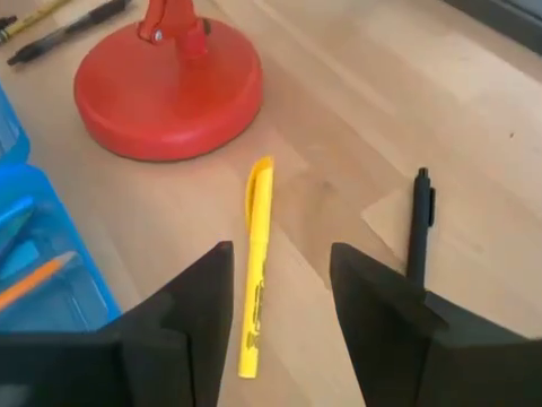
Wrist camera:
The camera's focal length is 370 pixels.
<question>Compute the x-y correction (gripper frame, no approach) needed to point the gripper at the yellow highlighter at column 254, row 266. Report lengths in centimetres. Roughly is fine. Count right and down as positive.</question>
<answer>[-1, 5]</answer>
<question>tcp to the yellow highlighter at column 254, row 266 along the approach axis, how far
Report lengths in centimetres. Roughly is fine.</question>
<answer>9</answer>
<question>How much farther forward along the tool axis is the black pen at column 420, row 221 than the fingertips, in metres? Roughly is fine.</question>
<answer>0.11</answer>
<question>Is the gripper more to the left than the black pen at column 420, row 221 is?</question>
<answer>Yes.</answer>
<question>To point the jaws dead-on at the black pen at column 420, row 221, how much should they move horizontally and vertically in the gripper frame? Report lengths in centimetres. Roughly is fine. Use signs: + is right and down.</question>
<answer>[9, 3]</answer>
